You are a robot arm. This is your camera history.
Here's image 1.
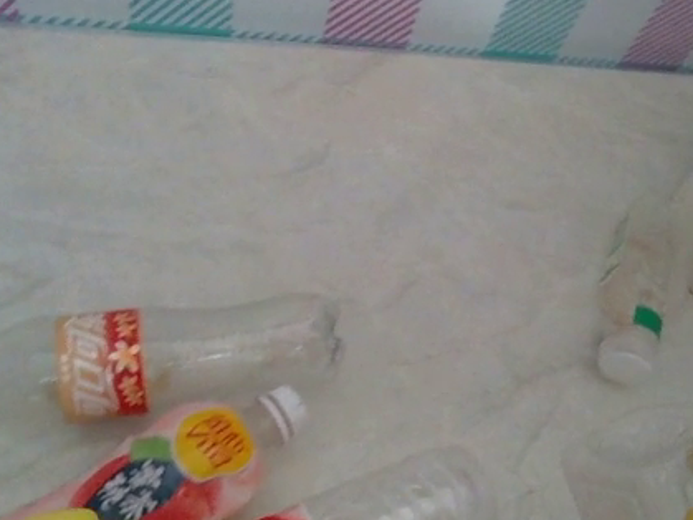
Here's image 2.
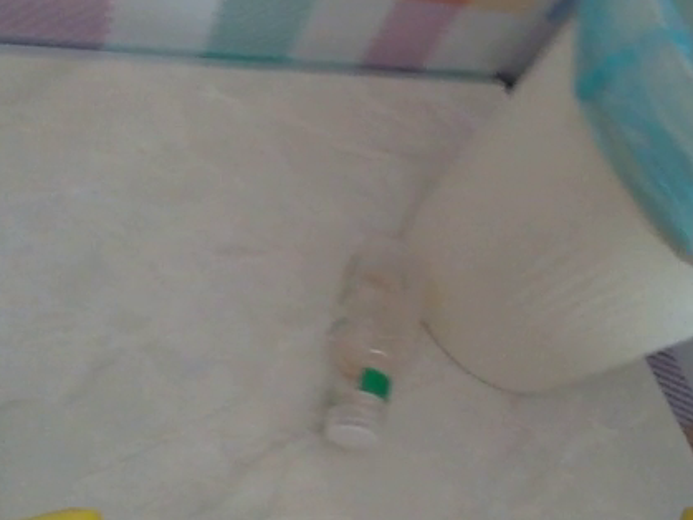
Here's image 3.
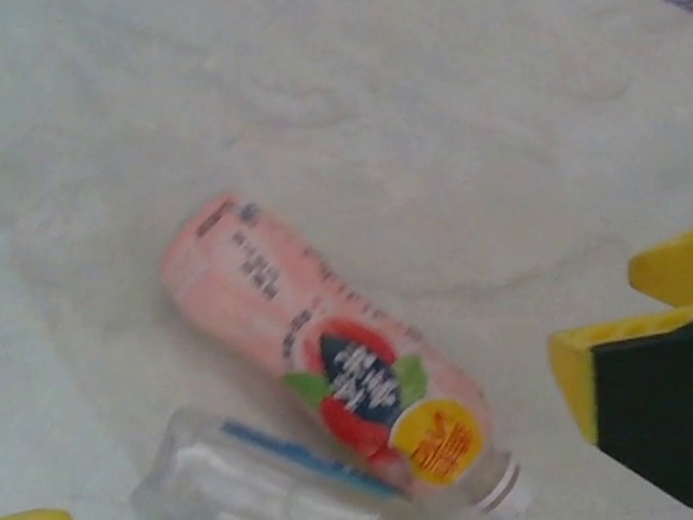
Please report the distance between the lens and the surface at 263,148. around 39.2 cm
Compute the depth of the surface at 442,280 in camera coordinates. around 39.0 cm
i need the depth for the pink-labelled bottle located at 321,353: around 28.9 cm
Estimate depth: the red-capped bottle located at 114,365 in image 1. around 35.6 cm
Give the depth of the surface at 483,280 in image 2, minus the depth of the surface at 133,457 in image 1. 16.0 cm
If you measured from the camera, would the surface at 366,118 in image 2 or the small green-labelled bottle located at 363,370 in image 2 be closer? the small green-labelled bottle located at 363,370 in image 2
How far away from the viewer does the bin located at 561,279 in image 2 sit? around 43.2 cm
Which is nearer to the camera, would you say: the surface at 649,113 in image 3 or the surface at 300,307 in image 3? the surface at 300,307 in image 3
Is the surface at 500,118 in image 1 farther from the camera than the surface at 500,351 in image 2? yes
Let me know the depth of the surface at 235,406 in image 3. around 32.6 cm
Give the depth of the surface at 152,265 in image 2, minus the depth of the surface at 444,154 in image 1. -10.5 cm
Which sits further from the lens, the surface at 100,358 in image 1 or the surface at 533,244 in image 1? the surface at 533,244 in image 1
